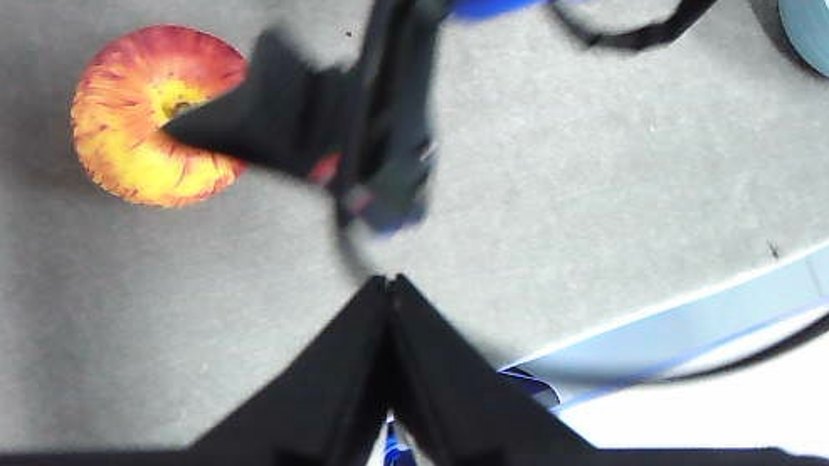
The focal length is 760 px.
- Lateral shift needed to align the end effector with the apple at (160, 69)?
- 88 mm left, more or less.
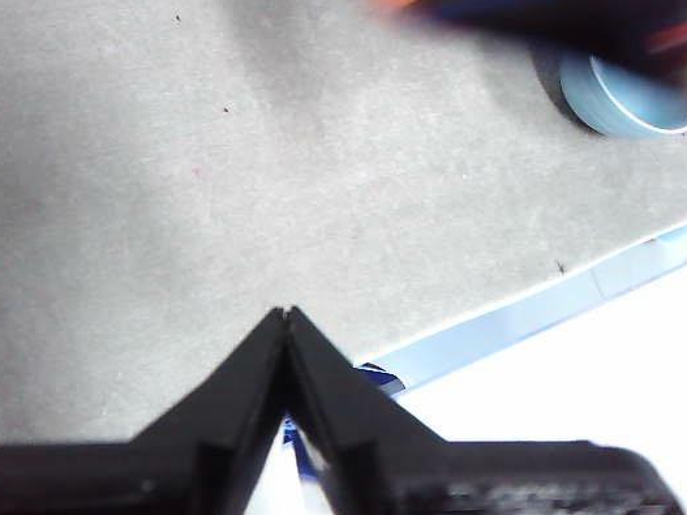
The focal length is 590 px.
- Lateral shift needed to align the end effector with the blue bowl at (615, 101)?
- 244 mm right, more or less.
